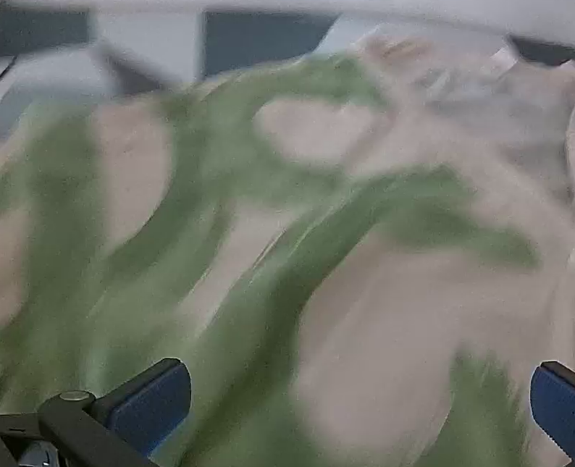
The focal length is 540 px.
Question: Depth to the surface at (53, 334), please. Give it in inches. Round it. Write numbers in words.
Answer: Eight inches.

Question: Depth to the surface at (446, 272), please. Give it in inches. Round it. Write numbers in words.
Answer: Ten inches.

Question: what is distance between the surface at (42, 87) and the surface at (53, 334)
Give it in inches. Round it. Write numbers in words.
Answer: Eight inches.

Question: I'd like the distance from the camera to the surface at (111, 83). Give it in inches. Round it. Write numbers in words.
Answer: Fourteen inches.

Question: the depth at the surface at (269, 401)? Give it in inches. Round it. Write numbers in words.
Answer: Eight inches.

